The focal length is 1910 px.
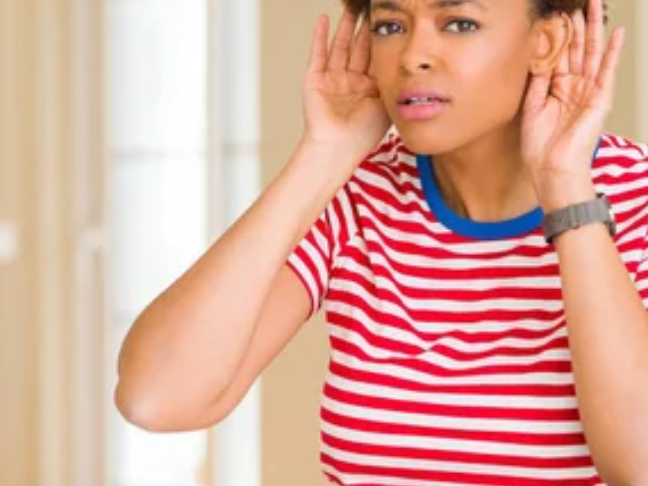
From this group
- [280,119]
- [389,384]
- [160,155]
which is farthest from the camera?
[160,155]

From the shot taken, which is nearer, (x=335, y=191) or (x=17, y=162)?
(x=335, y=191)

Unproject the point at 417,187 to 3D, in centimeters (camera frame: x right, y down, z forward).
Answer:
(9, -5, 186)

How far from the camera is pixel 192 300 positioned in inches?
73.0

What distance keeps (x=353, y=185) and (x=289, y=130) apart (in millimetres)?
2027

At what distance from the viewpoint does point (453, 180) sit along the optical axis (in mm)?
1837

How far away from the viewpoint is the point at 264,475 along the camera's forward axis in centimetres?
401

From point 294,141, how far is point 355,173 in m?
2.00

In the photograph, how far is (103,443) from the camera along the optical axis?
525cm

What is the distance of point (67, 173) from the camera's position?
5.29 metres

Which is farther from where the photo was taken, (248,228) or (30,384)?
(30,384)

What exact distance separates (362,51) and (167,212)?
3.02m

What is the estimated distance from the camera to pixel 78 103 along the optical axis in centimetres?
527

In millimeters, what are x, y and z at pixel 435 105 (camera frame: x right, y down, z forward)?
(105, -130, 1800)

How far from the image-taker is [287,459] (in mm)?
3951

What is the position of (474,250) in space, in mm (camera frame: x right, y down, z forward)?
(140, 7, 1774)

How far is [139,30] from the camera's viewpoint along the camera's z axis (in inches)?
200

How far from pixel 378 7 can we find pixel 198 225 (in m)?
3.06

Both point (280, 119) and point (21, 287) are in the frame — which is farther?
point (21, 287)

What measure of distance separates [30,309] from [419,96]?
3.72 m

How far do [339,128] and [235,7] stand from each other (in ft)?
9.15

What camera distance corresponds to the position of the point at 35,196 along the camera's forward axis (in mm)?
5360

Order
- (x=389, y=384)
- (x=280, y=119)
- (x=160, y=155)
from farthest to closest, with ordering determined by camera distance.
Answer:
1. (x=160, y=155)
2. (x=280, y=119)
3. (x=389, y=384)
